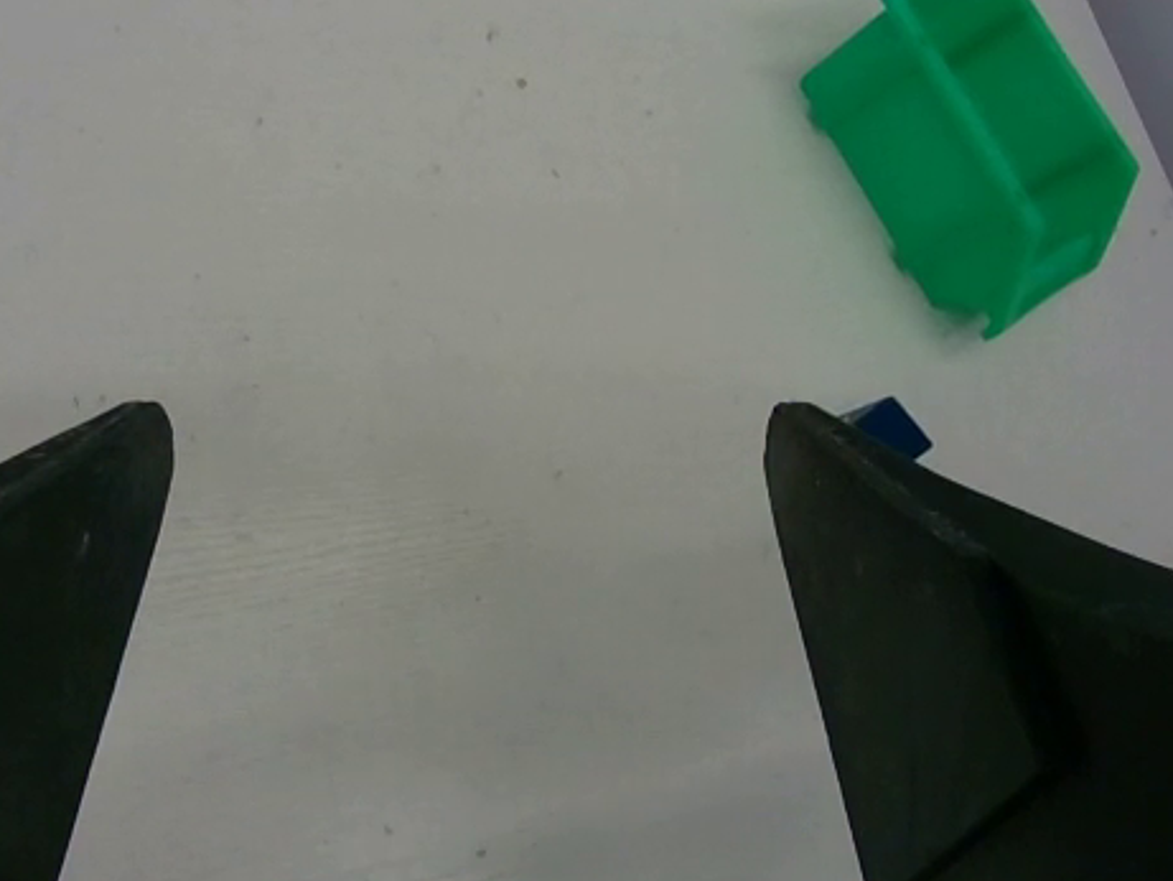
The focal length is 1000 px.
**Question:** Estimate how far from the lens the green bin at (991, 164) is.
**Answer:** About 0.483 meters.

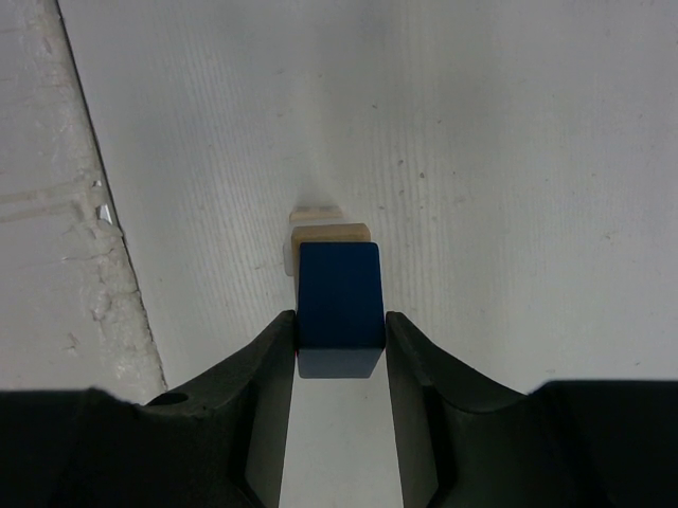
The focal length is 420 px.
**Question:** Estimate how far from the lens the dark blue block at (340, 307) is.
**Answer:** About 0.142 meters.

